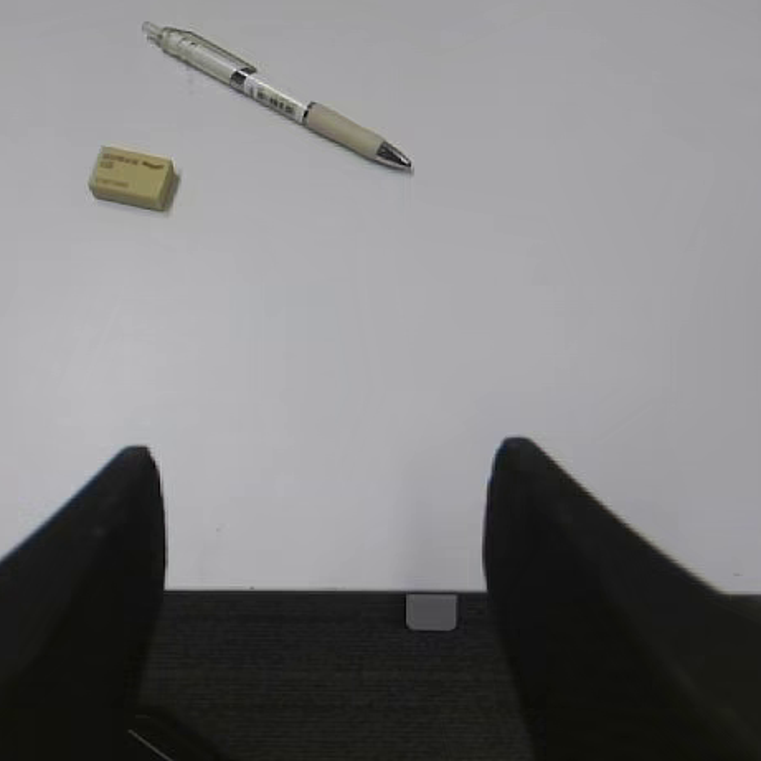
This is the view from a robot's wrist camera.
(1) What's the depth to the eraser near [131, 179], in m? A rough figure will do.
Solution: 0.35m
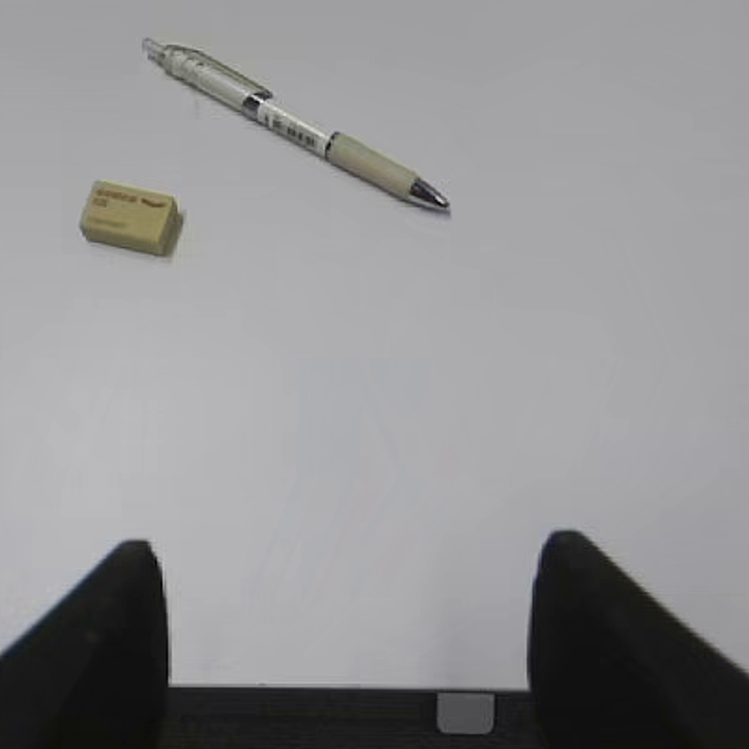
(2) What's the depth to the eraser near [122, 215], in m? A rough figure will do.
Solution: 0.35m
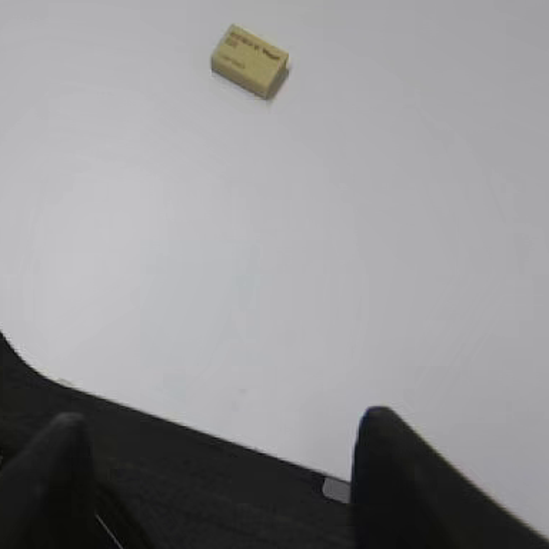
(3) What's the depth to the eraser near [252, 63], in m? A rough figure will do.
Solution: 0.33m
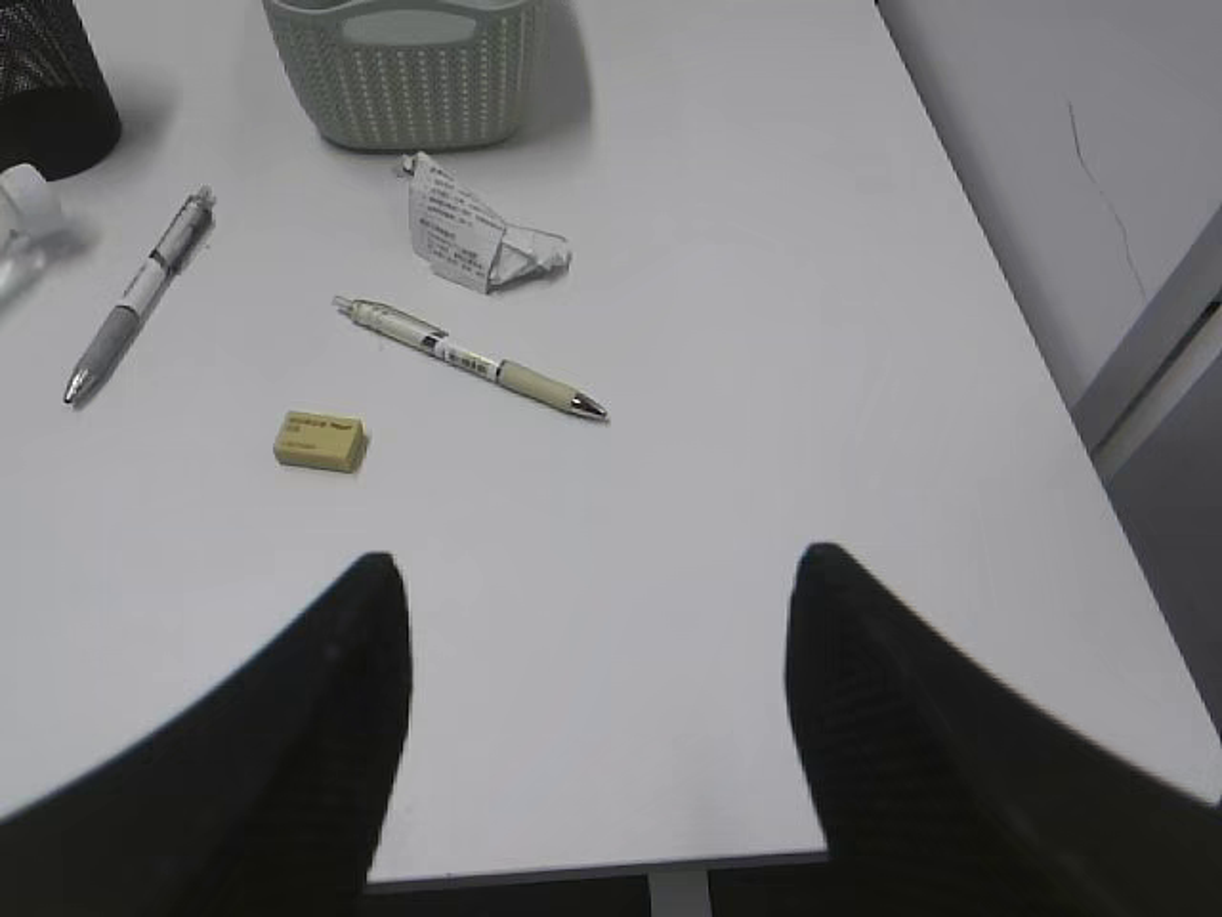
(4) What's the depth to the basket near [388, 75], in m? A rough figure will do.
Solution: 0.48m
